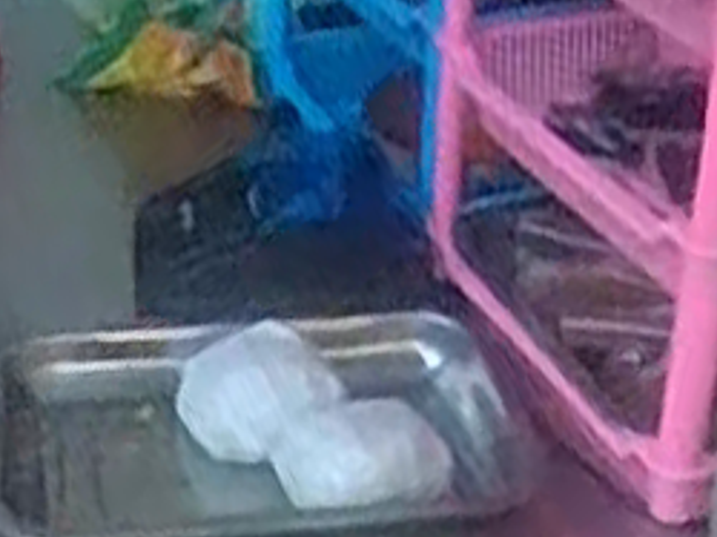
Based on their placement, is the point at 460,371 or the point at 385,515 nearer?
the point at 385,515

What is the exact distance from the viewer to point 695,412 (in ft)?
2.93

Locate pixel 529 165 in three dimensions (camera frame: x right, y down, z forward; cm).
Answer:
(11.4, -6.9, 114.2)

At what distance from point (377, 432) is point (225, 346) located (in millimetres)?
125

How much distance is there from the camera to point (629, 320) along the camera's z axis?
1.01m

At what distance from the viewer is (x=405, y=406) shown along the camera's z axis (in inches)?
39.29

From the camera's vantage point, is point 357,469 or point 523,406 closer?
point 357,469

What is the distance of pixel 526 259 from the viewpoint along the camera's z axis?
1.07 metres

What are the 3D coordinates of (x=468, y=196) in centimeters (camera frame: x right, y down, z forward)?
(7.4, -4.8, 114.6)

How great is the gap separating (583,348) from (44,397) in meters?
0.33

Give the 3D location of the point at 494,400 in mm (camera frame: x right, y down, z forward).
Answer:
(84, 81, 1047)

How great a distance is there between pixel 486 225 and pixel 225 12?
0.38 metres

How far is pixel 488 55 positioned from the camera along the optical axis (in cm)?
110.0

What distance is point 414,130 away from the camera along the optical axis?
3.778 feet

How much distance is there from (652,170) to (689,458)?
224mm

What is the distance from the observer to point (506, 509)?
3.121ft

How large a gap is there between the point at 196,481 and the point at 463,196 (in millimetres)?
285

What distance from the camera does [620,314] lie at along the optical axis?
101.2cm

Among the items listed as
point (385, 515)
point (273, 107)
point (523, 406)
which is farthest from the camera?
point (273, 107)

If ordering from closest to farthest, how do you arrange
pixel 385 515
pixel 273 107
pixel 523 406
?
pixel 385 515 < pixel 523 406 < pixel 273 107

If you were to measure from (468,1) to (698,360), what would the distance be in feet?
1.01

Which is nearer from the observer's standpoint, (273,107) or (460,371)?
(460,371)

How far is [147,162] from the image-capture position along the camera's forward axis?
1558mm
